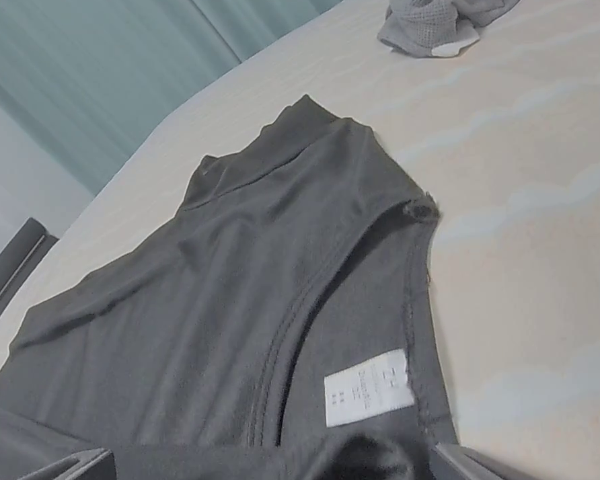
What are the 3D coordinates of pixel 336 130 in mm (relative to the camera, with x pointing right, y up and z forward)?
(28, 82, 256)

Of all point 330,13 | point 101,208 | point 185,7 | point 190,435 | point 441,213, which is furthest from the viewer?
point 185,7

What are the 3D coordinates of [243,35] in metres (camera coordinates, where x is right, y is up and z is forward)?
(-0.234, 0.922, 1.451)

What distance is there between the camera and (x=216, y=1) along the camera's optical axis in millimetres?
1354

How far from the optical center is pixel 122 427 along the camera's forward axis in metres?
0.163

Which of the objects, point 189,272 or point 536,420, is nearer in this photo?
point 536,420

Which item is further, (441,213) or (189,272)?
(189,272)

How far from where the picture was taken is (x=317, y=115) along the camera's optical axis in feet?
0.929

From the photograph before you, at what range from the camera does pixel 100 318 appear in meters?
0.288

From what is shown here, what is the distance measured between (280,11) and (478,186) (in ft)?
5.023

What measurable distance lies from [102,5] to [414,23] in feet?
5.919

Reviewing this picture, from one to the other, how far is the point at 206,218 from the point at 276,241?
9.5cm

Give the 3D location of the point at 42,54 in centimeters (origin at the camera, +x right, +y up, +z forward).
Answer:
(-143.7, 111.9, 157.0)

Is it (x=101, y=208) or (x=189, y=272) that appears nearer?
(x=189, y=272)

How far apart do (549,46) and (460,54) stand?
79mm

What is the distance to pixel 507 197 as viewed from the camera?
0.479 feet

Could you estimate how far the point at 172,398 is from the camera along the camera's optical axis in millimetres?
159

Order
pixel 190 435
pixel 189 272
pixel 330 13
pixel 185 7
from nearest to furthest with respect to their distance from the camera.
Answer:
pixel 190 435
pixel 189 272
pixel 330 13
pixel 185 7

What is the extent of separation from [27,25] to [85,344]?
217.8 centimetres

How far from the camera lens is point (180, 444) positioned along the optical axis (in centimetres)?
13.3

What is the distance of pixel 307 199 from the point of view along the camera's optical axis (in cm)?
22.9

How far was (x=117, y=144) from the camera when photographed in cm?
200.9
